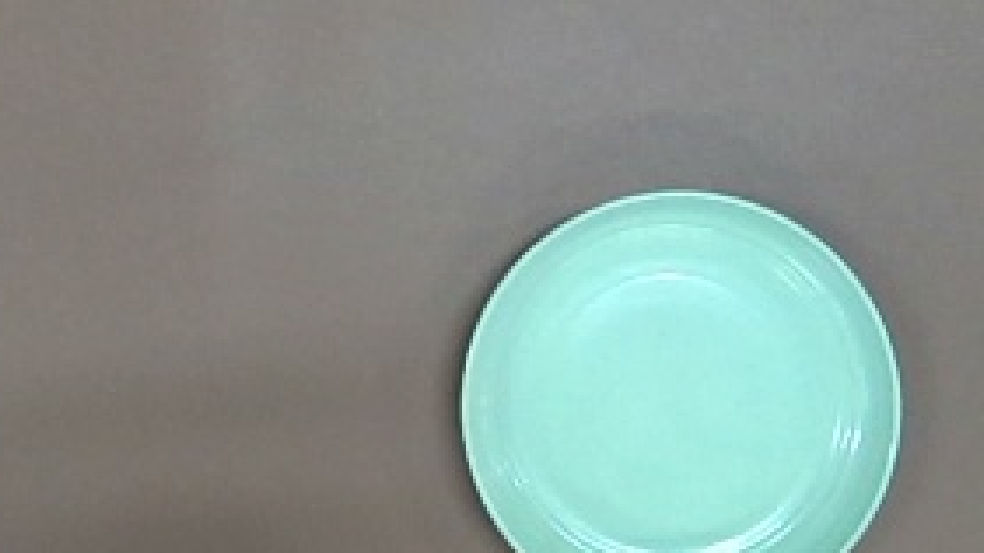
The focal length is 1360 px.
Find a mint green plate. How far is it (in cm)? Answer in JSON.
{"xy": [677, 369], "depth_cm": 63.4}
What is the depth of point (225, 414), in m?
0.648
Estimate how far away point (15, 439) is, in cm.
65.2
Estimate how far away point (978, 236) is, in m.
0.633
